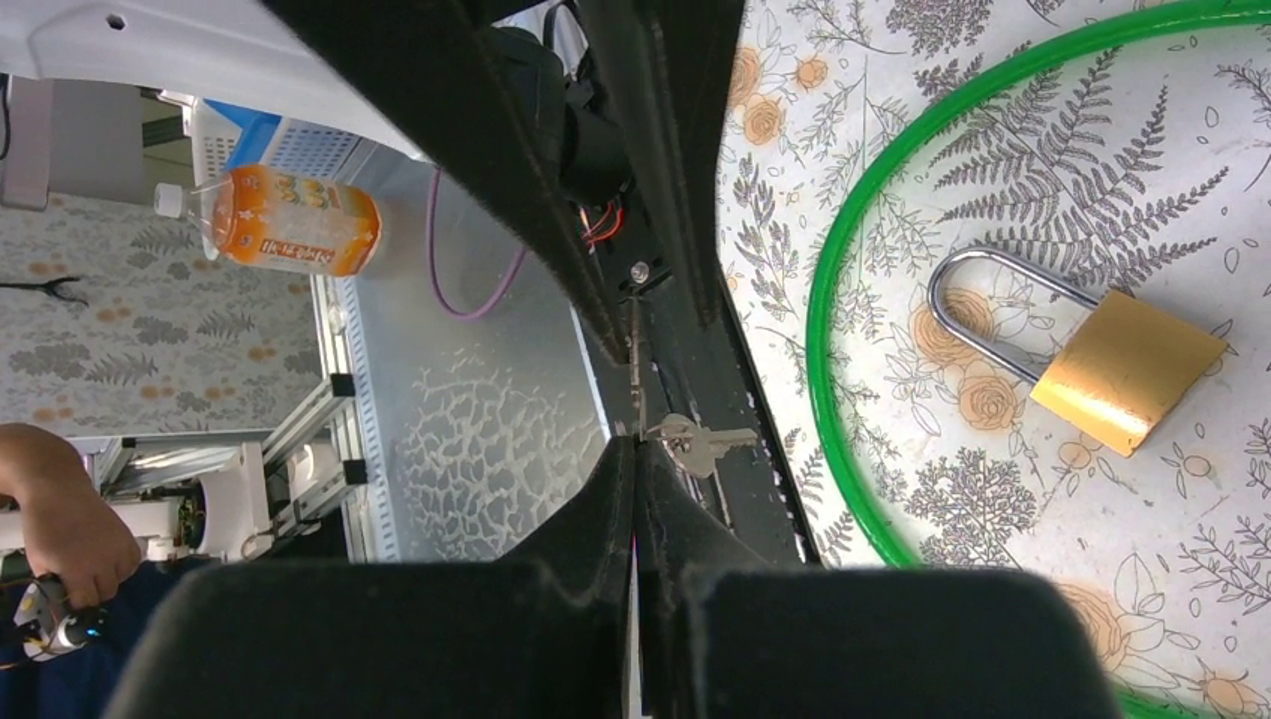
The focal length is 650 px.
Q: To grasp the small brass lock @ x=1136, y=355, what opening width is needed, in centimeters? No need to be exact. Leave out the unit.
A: 5
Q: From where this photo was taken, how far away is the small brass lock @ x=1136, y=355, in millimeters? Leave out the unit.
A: 262
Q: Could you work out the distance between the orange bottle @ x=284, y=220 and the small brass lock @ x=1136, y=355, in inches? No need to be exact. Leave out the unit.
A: 28
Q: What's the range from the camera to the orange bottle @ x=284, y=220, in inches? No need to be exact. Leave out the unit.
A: 26
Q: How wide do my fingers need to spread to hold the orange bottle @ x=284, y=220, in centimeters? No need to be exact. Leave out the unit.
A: 10
